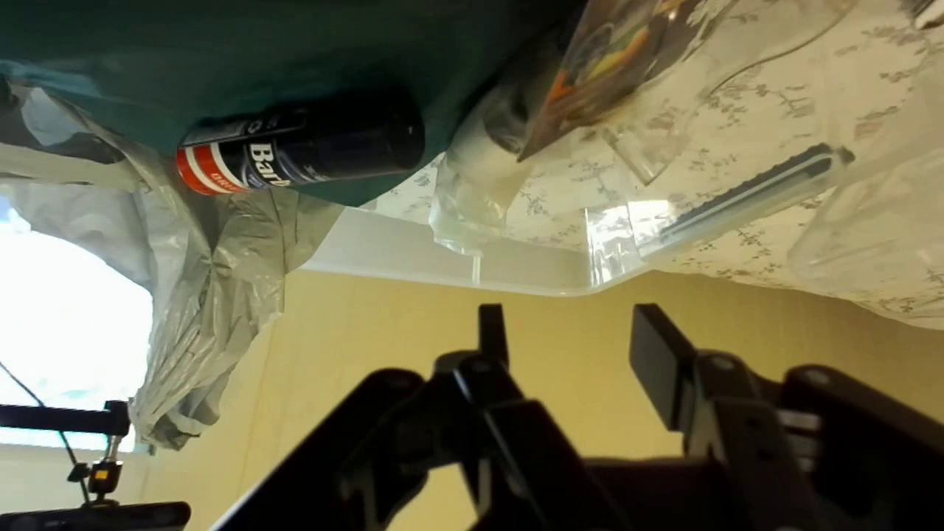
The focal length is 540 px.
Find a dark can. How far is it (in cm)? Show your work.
Location: (302, 144)
Endpoints: (295, 102), (304, 184)
Size in pixels = √((304 - 295)² + (184 - 102)²) = 82 px
True size ≈ 3.7 cm
Distance from the camera = focal length · true size / size in pixels = 540 · 3.7 / 82 = 24.4 cm
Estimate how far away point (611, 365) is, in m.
1.118
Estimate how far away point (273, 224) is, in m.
0.381
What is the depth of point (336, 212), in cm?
42.9
